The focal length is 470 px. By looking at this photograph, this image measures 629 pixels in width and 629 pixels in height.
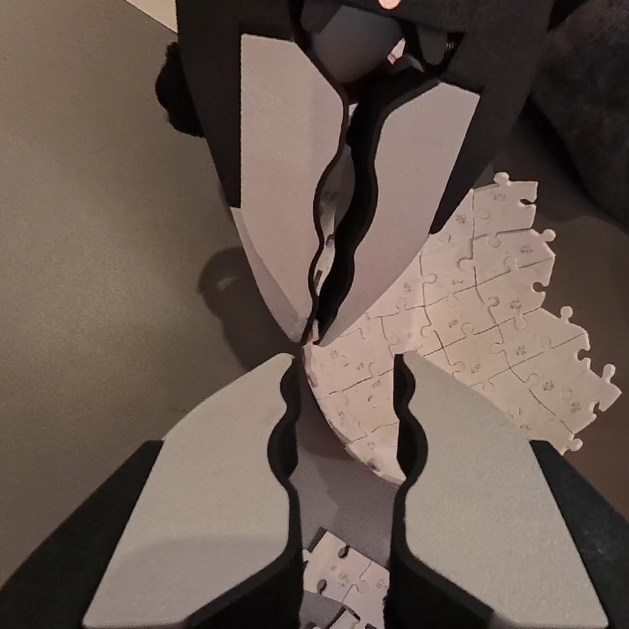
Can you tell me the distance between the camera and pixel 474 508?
72 mm

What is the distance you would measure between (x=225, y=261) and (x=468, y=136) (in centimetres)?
13.2

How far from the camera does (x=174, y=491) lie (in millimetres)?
80

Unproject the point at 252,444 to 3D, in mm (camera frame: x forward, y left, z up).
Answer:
(90, 12, -26)

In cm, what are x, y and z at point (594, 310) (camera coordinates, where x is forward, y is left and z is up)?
(30.1, -18.5, 0.0)

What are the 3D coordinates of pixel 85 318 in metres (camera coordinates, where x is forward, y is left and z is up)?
(0.214, 0.097, -0.005)

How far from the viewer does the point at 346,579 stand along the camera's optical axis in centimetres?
20.8

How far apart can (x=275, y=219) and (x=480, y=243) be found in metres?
0.117

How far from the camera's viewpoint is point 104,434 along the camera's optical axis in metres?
0.202

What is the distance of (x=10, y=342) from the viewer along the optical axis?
0.668ft

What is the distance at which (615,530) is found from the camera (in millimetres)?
66

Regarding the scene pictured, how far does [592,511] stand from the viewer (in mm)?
70

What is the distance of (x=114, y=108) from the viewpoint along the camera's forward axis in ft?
0.803

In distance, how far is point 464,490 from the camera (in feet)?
0.250
